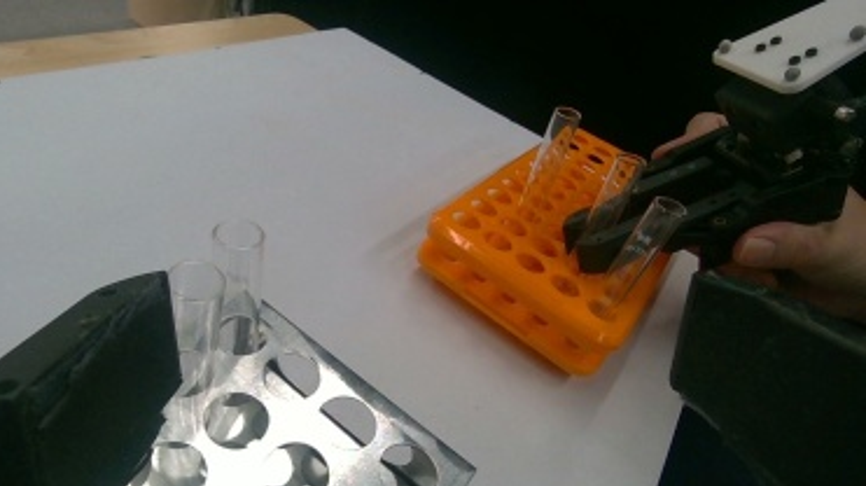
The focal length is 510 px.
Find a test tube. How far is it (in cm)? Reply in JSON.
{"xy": [664, 216], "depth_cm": 23.9}
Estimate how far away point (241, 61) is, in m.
0.494
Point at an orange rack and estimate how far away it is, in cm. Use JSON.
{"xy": [493, 251], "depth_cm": 28.6}
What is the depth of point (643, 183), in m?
0.292
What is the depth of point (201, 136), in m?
0.381
